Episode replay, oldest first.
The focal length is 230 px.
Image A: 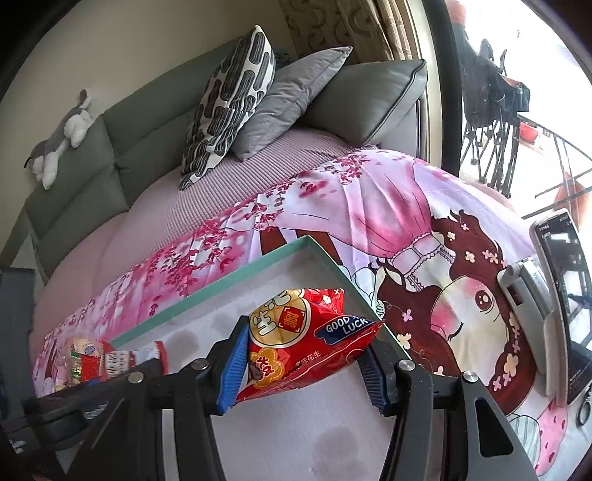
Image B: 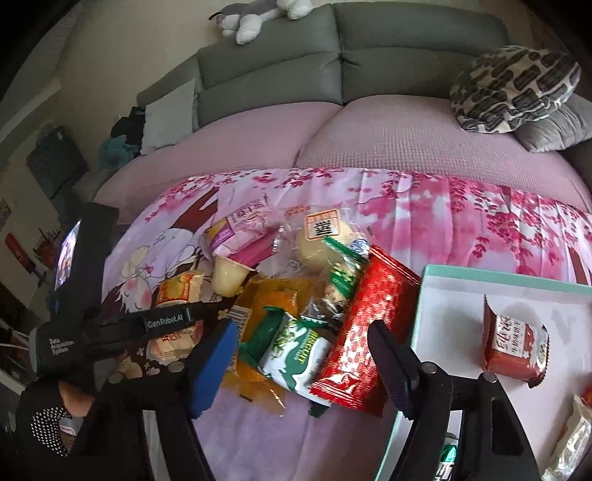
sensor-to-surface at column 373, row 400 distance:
5in.
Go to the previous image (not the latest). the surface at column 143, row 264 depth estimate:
13in.
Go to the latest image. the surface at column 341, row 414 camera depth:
5in.
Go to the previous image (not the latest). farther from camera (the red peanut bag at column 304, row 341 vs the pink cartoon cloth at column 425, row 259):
The pink cartoon cloth.
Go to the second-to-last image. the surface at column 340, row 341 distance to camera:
4in.
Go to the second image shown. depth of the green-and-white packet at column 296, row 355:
5in.
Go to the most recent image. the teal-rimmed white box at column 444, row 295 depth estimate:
7in.
